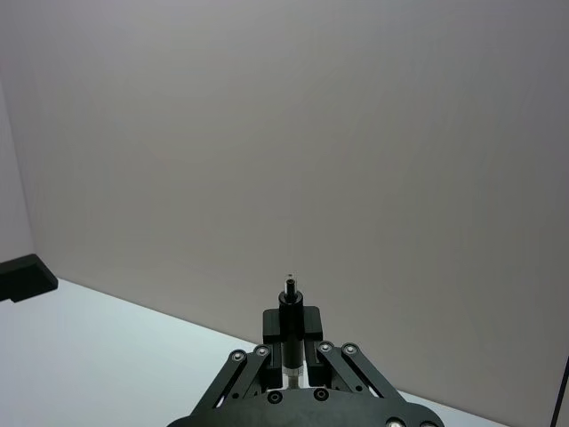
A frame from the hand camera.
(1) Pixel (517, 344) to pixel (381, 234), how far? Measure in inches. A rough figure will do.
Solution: About 7 inches, straight-line.
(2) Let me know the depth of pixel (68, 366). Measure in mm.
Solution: Roughly 510 millimeters from the viewpoint.
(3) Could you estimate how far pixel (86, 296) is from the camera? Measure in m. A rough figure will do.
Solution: About 0.67 meters from the camera.
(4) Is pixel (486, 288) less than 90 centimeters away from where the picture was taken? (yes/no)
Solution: Yes.
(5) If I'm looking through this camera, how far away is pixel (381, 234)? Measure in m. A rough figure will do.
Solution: Maybe 0.42 meters.
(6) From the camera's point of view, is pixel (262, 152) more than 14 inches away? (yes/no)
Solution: Yes.
